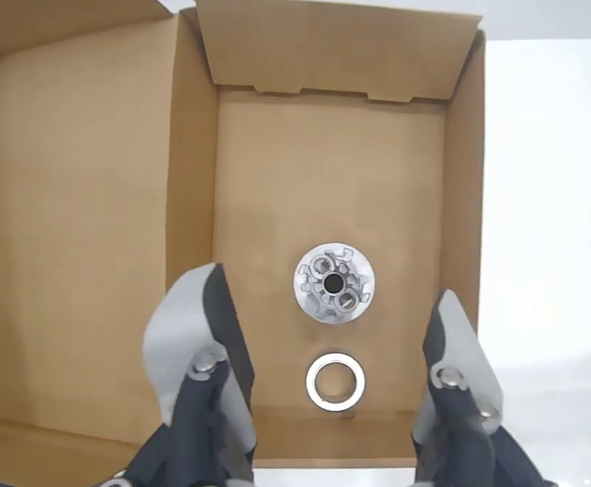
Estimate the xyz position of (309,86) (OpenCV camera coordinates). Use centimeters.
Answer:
(1.2, -13.3, 30.6)

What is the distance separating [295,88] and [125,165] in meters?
0.155

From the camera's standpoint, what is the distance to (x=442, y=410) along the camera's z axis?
78 mm

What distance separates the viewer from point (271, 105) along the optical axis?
320 millimetres

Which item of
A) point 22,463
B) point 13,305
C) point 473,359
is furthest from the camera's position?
point 13,305

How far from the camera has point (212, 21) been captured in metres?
0.259

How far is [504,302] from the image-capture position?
0.290 meters

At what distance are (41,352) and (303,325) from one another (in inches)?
8.27

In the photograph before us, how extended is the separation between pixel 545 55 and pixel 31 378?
0.528 m

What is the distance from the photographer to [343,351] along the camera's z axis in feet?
0.955

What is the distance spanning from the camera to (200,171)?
291 mm

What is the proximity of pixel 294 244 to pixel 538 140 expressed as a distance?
0.799 ft

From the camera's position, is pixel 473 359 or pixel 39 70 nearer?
pixel 473 359

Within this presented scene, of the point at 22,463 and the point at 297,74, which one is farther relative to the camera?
the point at 297,74

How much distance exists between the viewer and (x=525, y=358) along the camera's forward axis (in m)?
0.282

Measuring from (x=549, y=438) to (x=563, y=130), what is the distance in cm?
28.7

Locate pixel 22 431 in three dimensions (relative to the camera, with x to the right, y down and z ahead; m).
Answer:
(-0.215, 0.144, 0.243)

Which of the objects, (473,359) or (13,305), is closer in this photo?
(473,359)

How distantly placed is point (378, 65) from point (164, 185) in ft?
0.620

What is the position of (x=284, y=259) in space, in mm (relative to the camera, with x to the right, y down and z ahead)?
(-10, 15, 304)

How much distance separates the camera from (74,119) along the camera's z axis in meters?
0.266

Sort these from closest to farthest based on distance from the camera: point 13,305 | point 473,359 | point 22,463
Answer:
point 473,359 < point 22,463 < point 13,305

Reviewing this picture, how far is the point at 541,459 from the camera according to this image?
0.269 metres
